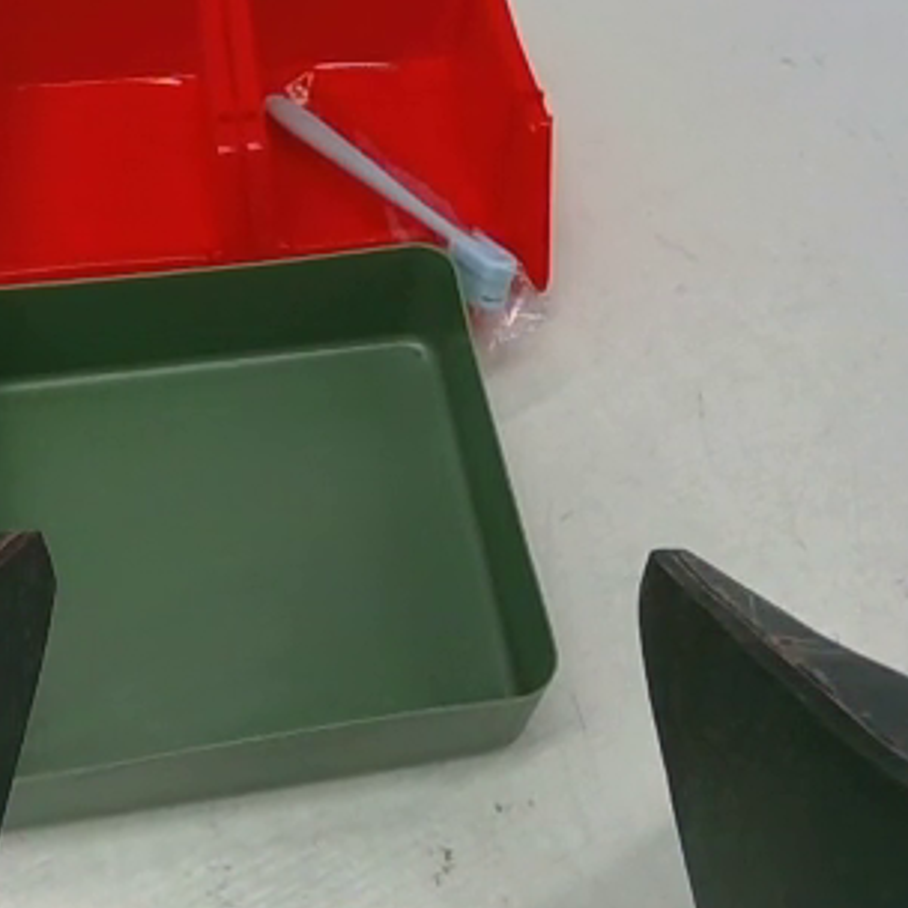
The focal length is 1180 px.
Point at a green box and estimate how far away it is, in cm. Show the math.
Position in the image: (249, 452)
Opposite edges: (186, 274), (264, 788)
Size in pixels = √((264 − 186)² + (788 − 274)²) = 520 px
Real size ≈ 19.0 cm
Depth = focal length × real size ÷ size in pixels = 1180 × 19.0 ÷ 520 = 43.1 cm
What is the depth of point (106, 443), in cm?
46.4
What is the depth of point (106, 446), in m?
0.463
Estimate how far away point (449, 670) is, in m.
0.421
